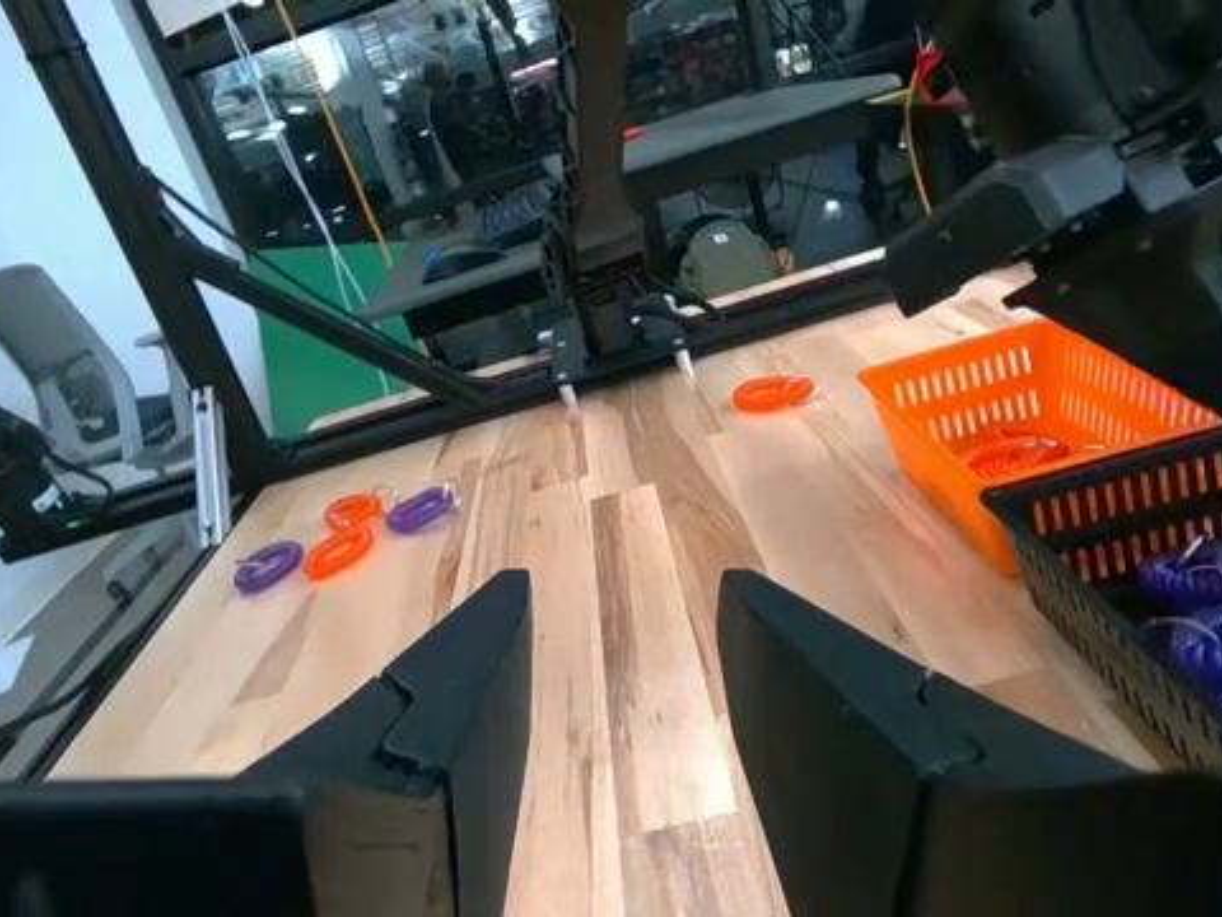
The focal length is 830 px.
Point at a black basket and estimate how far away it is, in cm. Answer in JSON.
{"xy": [1118, 510], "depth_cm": 31.6}
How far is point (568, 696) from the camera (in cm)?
37.4
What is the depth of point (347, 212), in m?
3.138
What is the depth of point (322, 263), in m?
3.050
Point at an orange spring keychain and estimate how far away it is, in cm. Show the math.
Position in the image: (775, 393)
Opposite edges: (734, 393), (813, 393)
Span in the image = 813 − 734 = 79 px
Actual span ≈ 5.9 cm
Distance = focal length × actual span ÷ span in the image = 830 × 5.9 ÷ 79 = 62.0 cm
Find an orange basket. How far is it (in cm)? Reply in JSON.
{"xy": [1029, 383], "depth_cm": 45.0}
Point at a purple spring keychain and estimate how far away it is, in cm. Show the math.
Position in the image: (271, 564)
Opposite edges: (235, 584), (301, 551)
Span in the image = √((301 − 235)² + (584 − 551)²) = 74 px
Actual span ≈ 5.0 cm
Distance = focal length × actual span ÷ span in the image = 830 × 5.0 ÷ 74 = 56.1 cm
